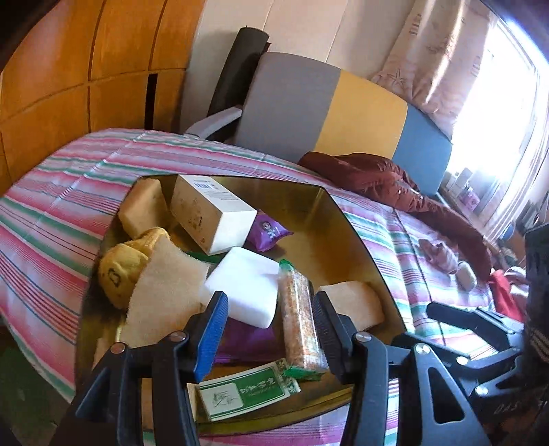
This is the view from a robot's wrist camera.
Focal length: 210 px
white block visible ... yes
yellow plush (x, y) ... column 120, row 268
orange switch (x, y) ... not in this picture
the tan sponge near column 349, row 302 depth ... 18.5 cm
